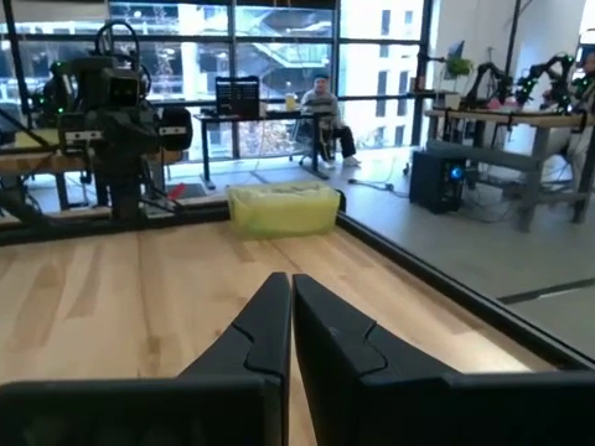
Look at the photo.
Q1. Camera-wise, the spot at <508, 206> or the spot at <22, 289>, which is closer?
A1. The spot at <22, 289>

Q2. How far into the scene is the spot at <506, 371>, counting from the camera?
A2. 377 millimetres

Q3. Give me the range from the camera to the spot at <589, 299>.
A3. 2246 millimetres

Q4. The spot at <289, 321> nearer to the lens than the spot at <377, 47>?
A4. Yes

